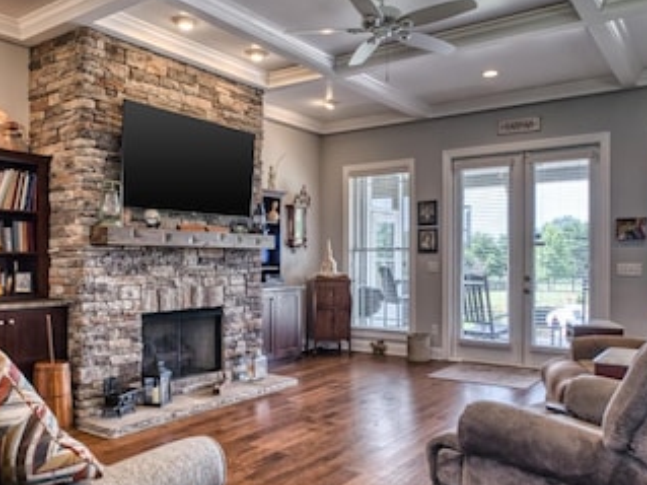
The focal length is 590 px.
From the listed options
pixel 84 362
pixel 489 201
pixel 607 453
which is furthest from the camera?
pixel 489 201

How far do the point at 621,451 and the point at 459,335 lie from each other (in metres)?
5.07

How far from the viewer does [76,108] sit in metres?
4.37

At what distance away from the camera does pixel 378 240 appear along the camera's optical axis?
7.59 meters

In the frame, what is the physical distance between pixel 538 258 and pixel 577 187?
0.84 metres

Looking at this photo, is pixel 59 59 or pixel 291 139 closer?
pixel 59 59

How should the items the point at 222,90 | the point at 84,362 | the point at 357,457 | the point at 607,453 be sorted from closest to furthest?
the point at 607,453
the point at 357,457
the point at 84,362
the point at 222,90

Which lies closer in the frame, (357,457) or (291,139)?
(357,457)

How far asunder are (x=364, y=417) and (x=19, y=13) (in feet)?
12.9

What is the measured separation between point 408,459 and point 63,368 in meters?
2.50

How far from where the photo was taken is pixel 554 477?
204 cm

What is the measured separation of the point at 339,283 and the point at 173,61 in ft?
10.9

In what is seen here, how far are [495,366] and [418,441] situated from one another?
2949 millimetres

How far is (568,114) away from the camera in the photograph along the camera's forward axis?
6225 millimetres

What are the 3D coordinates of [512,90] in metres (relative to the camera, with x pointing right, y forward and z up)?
(2.04, 6.44, 1.63)

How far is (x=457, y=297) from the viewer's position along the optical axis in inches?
272

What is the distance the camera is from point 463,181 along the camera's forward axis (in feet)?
22.8

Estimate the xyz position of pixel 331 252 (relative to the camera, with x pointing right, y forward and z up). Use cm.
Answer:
(10, 764, -15)

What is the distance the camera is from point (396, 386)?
550 centimetres

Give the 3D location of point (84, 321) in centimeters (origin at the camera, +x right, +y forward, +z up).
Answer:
(-177, 429, -59)

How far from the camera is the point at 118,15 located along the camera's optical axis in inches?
174

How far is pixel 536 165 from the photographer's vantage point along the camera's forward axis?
6.44 m

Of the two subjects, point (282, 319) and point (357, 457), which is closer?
point (357, 457)
